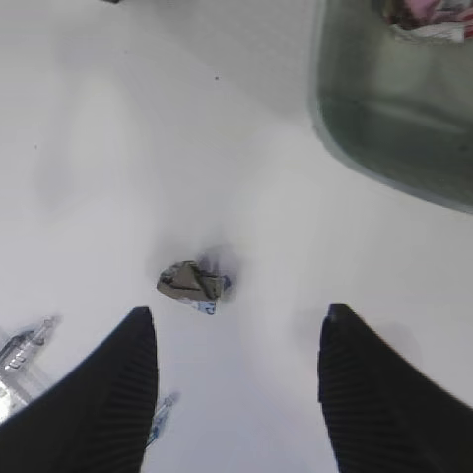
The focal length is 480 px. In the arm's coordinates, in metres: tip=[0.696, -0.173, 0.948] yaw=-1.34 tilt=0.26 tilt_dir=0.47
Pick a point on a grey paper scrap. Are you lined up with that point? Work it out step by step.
Grey paper scrap: pixel (190, 282)
Going straight down, the gripper lands at: (246, 216)
Offset right in the picture ≈ -0.029 m
Offset up in the picture ≈ -0.031 m
Picture right, in the arm's axes = (cos(yaw), sin(yaw)) = (cos(-1.34), sin(-1.34)) = (0.229, -0.973)
Picture up, in the arm's axes = (-sin(yaw), cos(yaw)) = (0.973, 0.229)
Move = offset right × picture right + offset up × picture up = -0.029 × (0.229, -0.973) + (-0.031) × (0.973, 0.229) = (-0.037, 0.021) m
Target = tip + move = (0.696, -0.173) + (-0.037, 0.021) = (0.659, -0.152) m
Length of the move = √((-0.037)² + 0.021²) = 0.043 m
Lined up (within 0.02 m)? 0.043 ≥ 0.02, so no
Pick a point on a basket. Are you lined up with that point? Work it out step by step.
Basket: pixel (435, 129)
Going straight down, the gripper lands at: (246, 216)
Offset right in the picture ≈ 0.101 m
Offset up in the picture ≈ 0.048 m
Picture right, in the arm's axes = (cos(yaw), sin(yaw)) = (cos(-1.34), sin(-1.34)) = (0.229, -0.973)
Picture up, in the arm's axes = (-sin(yaw), cos(yaw)) = (0.973, 0.229)
Move = offset right × picture right + offset up × picture up = 0.101 × (0.229, -0.973) + 0.048 × (0.973, 0.229) = (0.070, -0.087) m
Target = tip + move = (0.696, -0.173) + (0.070, -0.087) = (0.766, -0.260) m
Length of the move = √(0.070² + (-0.087)²) = 0.112 m
Lined up (within 0.02 m)? 0.112 ≥ 0.02, so no
